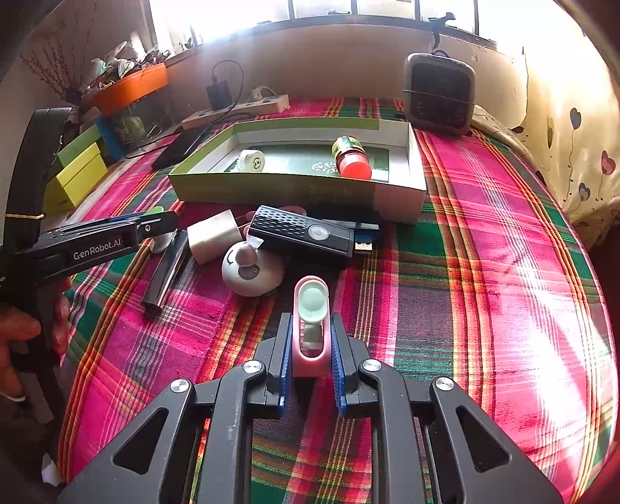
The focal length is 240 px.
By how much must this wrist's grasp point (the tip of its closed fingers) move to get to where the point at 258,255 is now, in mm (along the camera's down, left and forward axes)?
(-40, 32, 16)

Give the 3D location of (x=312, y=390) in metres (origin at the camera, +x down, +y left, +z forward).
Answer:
(0.067, -0.002, 0.111)

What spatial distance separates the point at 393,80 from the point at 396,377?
57.1 cm

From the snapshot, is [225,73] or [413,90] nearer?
[413,90]

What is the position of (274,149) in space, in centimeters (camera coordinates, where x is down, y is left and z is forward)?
(-14.4, 4.5, 28.4)

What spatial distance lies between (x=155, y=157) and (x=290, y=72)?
356 mm

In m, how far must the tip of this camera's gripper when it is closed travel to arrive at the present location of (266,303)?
0.04

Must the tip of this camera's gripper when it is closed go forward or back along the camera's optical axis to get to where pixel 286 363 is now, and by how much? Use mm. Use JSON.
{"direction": "back", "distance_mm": 49}

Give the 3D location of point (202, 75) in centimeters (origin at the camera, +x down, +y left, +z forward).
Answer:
(-49.6, 28.6, 45.0)

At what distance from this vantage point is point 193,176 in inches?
7.76

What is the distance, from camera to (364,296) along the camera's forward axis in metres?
0.14

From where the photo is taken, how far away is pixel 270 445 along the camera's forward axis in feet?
0.30

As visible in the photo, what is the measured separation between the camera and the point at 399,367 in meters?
0.11

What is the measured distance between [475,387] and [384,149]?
0.26 metres

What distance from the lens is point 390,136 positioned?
25.2cm

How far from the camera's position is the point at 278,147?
285mm

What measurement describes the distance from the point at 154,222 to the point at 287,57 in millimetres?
508

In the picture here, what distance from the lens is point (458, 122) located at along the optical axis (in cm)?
27.1

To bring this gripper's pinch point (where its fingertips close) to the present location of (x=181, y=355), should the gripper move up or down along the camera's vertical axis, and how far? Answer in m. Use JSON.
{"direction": "down", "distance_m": 0.024}

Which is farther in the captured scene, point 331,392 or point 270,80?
point 270,80

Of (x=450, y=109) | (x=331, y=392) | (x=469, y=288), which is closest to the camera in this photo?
(x=331, y=392)

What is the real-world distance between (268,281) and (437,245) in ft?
0.41

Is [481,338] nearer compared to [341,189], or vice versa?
[481,338]

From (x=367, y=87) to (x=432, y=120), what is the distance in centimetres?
22.6

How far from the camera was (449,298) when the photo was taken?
0.13m

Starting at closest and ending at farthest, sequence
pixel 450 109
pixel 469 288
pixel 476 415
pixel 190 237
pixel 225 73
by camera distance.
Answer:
pixel 476 415 → pixel 469 288 → pixel 190 237 → pixel 450 109 → pixel 225 73

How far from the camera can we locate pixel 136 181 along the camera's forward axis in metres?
0.31
